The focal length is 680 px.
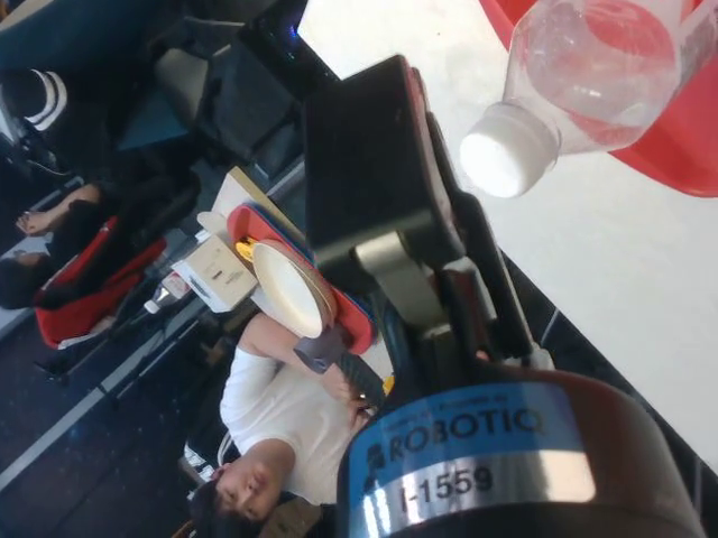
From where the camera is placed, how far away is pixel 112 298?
9.110 ft

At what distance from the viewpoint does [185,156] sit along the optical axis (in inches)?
114.24

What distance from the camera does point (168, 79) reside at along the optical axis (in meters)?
2.075

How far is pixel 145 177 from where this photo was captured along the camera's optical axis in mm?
2733

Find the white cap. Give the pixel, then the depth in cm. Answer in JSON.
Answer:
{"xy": [500, 150], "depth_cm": 24.7}

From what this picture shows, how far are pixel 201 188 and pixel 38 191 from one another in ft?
2.777

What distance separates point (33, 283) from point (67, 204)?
0.326m

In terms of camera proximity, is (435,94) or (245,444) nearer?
(435,94)

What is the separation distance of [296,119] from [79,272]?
145.2 centimetres

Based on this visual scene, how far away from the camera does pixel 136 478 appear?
183.30 inches

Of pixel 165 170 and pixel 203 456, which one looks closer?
pixel 203 456

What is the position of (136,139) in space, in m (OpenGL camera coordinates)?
(-0.646, 0.406, -1.978)

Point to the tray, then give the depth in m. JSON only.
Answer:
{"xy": [684, 146], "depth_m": 0.467}

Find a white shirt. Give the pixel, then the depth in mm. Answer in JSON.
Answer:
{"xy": [281, 415], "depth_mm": 1949}

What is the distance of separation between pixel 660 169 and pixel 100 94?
172.1 centimetres

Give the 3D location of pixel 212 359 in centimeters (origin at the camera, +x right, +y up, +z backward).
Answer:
(-104.1, -55.5, -480.4)

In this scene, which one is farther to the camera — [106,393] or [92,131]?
[106,393]

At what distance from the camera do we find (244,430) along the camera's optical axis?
1.974 m

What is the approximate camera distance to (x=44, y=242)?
2873mm

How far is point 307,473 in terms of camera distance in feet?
6.399
